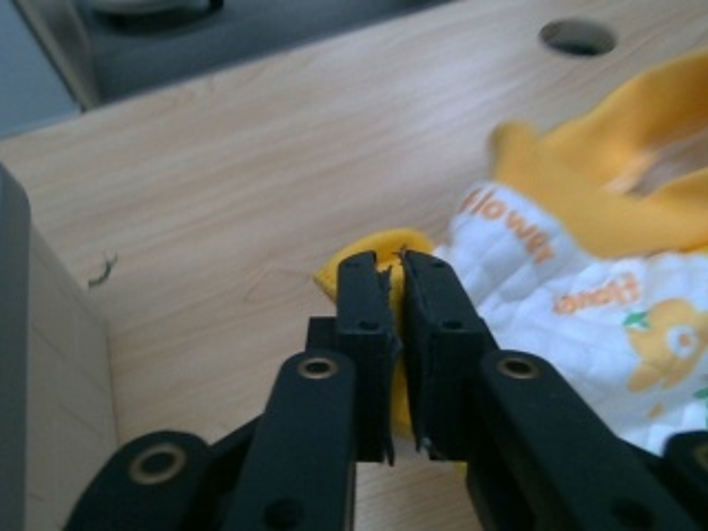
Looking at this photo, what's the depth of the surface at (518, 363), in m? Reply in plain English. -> Relative to the camera, the surface at (518, 363) sits at a depth of 0.072m.
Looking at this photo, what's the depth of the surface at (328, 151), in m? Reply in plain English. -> Relative to the camera, the surface at (328, 151) sits at a depth of 0.270m.
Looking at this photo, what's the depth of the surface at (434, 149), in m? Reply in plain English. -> Relative to the camera, the surface at (434, 149) sits at a depth of 0.266m.
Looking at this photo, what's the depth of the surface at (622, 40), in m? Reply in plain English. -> Relative to the camera, the surface at (622, 40) sits at a depth of 0.315m.
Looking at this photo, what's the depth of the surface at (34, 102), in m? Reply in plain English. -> Relative to the camera, the surface at (34, 102) sits at a depth of 1.071m.
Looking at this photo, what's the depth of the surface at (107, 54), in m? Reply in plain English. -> Relative to the camera, the surface at (107, 54) sits at a depth of 1.408m.
